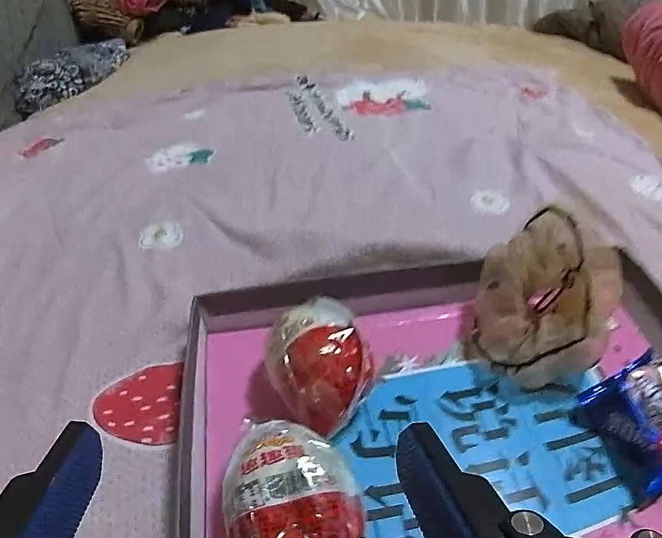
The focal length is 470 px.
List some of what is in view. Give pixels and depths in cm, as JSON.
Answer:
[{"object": "shallow box lid", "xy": [190, 467], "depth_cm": 18.7}, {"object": "bed", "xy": [80, 270], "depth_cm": 32.2}]

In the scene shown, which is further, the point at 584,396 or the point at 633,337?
the point at 633,337

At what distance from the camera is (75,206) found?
393 millimetres

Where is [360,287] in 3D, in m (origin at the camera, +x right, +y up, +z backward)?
(0.018, -0.011, -0.283)

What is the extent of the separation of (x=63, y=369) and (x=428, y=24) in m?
1.37

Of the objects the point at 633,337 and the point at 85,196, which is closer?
the point at 633,337

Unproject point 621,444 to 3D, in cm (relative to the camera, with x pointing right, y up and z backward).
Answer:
(16.2, -8.8, -20.4)

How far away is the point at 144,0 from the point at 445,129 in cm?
122.5

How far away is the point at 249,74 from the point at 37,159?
42.6 cm

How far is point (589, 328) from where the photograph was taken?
23.1cm

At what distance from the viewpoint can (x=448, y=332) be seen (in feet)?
0.91

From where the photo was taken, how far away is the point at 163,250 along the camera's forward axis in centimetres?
33.7

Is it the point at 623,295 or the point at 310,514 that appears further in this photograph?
the point at 623,295

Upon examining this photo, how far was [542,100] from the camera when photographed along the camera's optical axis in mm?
631

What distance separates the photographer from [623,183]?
0.43 metres

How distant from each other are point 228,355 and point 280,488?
12.0 cm

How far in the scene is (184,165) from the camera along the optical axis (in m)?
0.45

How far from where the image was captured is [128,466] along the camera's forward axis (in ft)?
0.67
